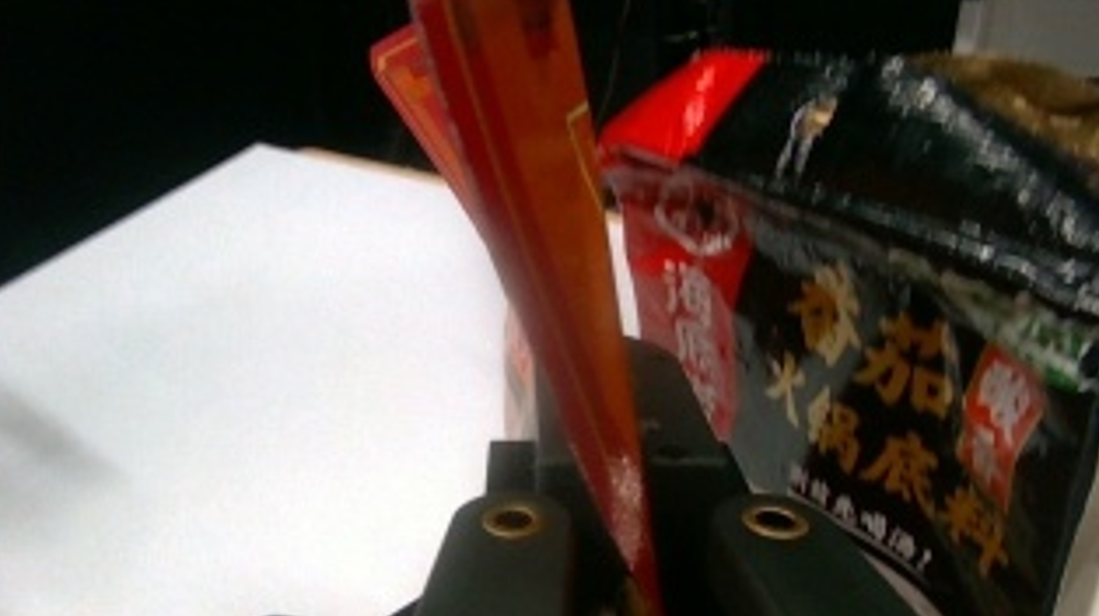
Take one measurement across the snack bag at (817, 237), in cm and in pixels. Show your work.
Physical size ≈ 13.3 cm
Edge pixels: (641, 101), (1098, 454)
Size in pixels = sqrt((1098 - 641)^2 + (454 - 101)^2) = 577 px
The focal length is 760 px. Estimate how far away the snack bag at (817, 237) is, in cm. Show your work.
Depth = focal length * physical size / size in pixels = 760 * 13.3 / 577 = 17.5 cm
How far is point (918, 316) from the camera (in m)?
0.172
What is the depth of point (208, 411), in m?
0.456
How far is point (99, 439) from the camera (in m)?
0.453
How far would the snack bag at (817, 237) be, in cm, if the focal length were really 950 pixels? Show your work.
Depth = focal length * physical size / size in pixels = 950 * 13.3 / 577 = 21.9 cm
